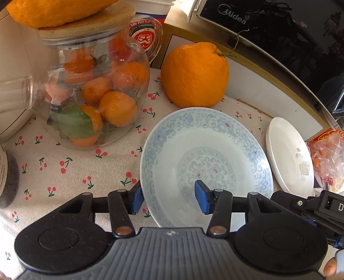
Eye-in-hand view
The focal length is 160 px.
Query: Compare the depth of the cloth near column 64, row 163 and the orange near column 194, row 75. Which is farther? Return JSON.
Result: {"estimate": "orange"}
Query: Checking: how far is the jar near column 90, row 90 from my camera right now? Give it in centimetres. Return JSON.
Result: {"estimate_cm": 10.2}
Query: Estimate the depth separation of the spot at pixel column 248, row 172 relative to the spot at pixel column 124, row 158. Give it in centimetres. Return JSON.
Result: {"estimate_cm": 3.9}
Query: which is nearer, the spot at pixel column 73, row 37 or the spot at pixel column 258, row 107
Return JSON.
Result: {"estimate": "spot at pixel column 73, row 37"}
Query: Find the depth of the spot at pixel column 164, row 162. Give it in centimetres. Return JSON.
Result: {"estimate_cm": 15.9}
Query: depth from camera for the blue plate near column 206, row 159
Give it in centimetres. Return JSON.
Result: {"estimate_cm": 17.6}
